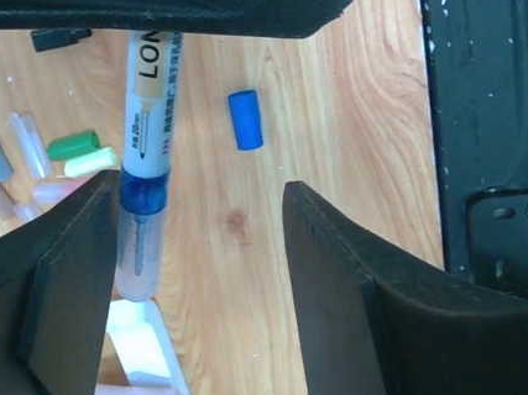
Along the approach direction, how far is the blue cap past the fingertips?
11.3 centimeters
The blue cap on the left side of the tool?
no
